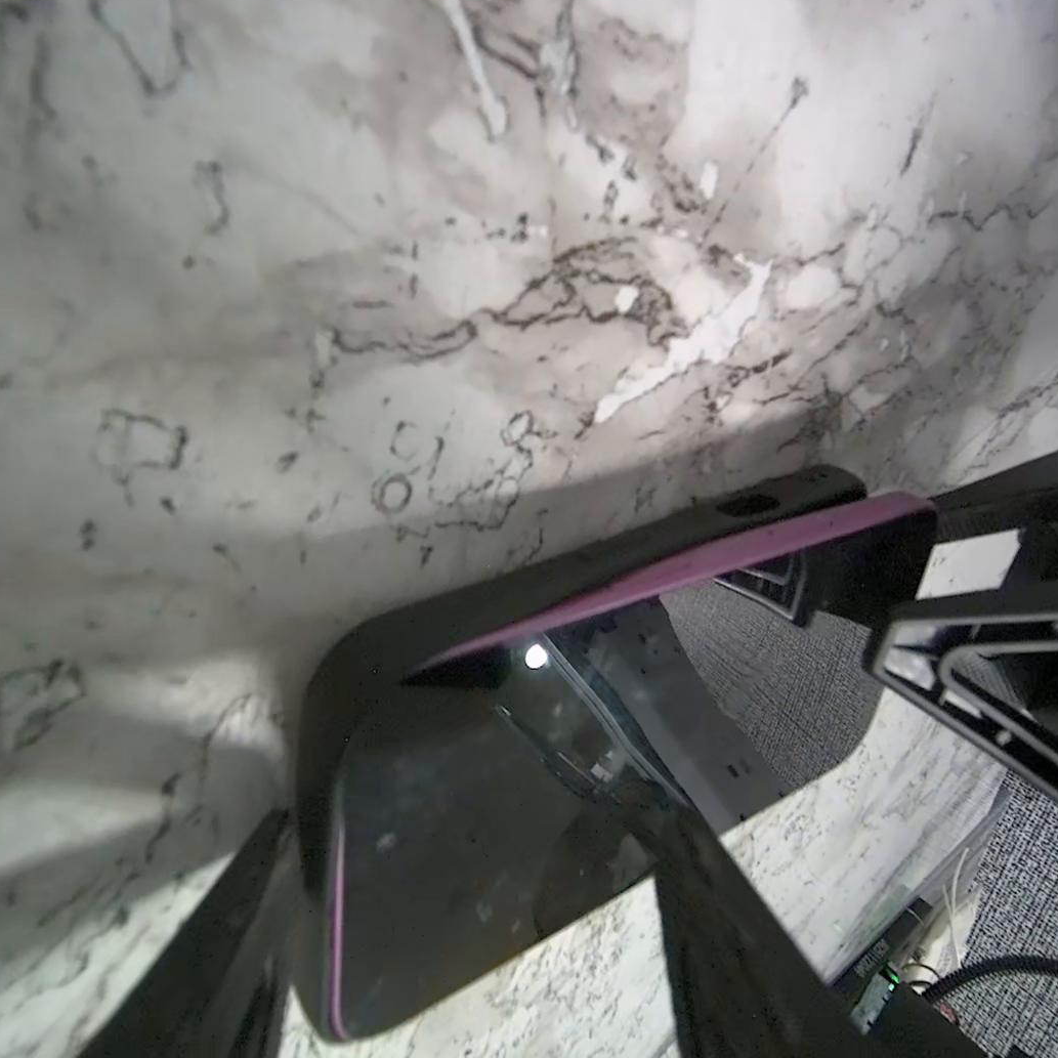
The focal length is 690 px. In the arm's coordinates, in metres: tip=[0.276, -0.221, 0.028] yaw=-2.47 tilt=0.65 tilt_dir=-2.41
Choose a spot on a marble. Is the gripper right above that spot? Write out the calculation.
Marble: pixel (137, 249)
Going straight down, the gripper lands at: (436, 815)
Offset right in the picture: about -0.022 m
Offset up in the picture: about 0.075 m
Picture right, in the arm's axes = (cos(yaw), sin(yaw)) = (cos(-2.47), sin(-2.47)) = (-0.783, -0.622)
Picture up, in the arm's axes = (-sin(yaw), cos(yaw)) = (0.622, -0.783)
Move = offset right * picture right + offset up * picture up = -0.022 * (-0.783, -0.622) + 0.075 * (0.622, -0.783) = (0.064, -0.045) m
New position = tip + move = (0.276, -0.221) + (0.064, -0.045) = (0.340, -0.266) m
Distance to move = sqrt(0.064^2 + (-0.045)^2) = 0.078 m
Lined up (within 0.02 m)? 0.078 >= 0.02, so no
